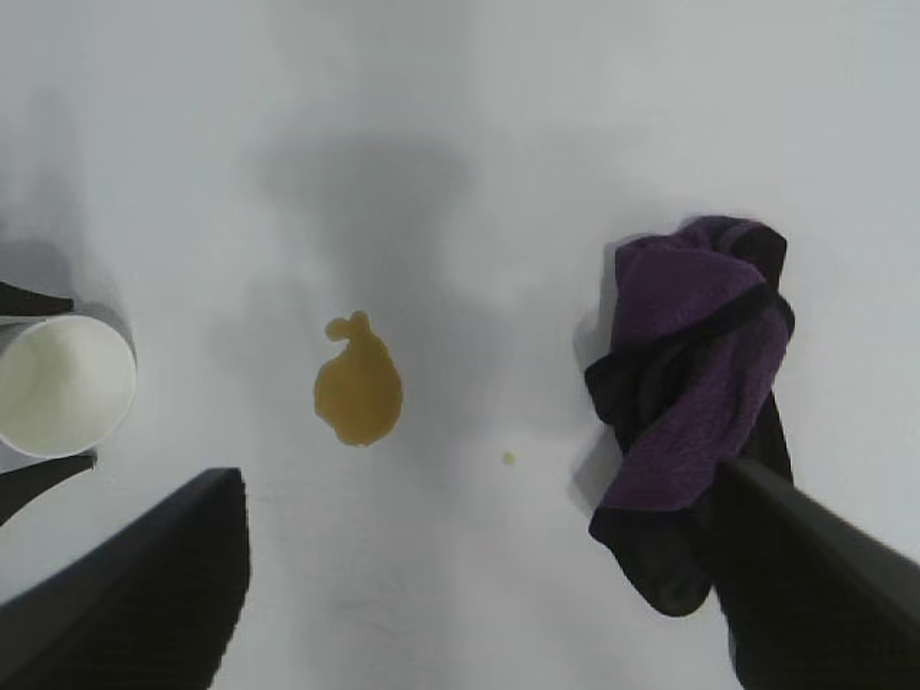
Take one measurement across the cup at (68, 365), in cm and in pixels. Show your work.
Actual size ≈ 6.8 cm
Edge pixels: (68, 315), (68, 454)
Size in pixels = 454 - 315 = 139 px
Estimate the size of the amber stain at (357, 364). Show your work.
Actual size ≈ 5.8 cm
Edge pixels: (357, 312), (357, 444)
Size in pixels = 444 - 312 = 132 px
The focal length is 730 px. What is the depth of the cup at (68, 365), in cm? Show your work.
Depth = focal length × actual size / size in pixels = 730 × 6.8 / 139 = 35.7 cm
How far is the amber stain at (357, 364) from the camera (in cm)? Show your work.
Depth = focal length × actual size / size in pixels = 730 × 5.8 / 132 = 32.1 cm
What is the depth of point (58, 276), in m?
0.38
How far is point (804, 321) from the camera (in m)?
0.27
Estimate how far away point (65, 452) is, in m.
0.35
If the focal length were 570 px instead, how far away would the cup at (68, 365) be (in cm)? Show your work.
Depth = focal length × actual size / size in pixels = 570 × 6.8 / 139 = 27.9 cm
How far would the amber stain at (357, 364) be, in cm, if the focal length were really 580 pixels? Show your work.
Depth = focal length × actual size / size in pixels = 580 × 5.8 / 132 = 25.5 cm
